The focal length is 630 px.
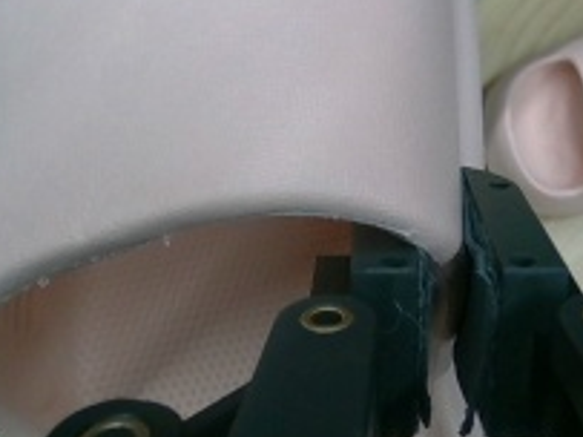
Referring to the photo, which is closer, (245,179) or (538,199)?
(245,179)

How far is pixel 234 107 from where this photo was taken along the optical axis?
9.4 cm

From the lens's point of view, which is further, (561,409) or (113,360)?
(113,360)

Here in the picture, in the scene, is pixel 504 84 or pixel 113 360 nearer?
pixel 113 360

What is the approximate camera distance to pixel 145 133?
9.5cm

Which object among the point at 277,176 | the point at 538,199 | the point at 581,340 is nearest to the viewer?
the point at 581,340

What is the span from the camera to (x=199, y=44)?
98 millimetres

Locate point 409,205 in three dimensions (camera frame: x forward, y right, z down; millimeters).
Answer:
(93, 18, -2)

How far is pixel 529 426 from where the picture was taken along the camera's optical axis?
0.275 feet

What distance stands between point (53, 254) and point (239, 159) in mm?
30

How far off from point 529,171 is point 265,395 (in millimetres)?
321

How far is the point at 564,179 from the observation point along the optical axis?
0.353 meters

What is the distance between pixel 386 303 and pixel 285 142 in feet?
0.089

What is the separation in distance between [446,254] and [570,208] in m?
0.302

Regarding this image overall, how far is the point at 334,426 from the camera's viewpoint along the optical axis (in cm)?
6.0

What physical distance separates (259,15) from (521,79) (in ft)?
1.000

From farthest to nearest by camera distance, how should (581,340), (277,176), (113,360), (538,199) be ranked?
(538,199) → (113,360) → (277,176) → (581,340)

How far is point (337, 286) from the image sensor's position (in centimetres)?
9.2

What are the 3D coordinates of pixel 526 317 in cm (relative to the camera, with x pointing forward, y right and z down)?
(8.0, 3.2, 1.3)

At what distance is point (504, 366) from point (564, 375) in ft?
0.042

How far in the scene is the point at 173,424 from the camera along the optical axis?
65mm

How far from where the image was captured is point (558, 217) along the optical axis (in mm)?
379

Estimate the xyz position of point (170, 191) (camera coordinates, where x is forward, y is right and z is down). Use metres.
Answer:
(0.090, -0.016, -0.004)
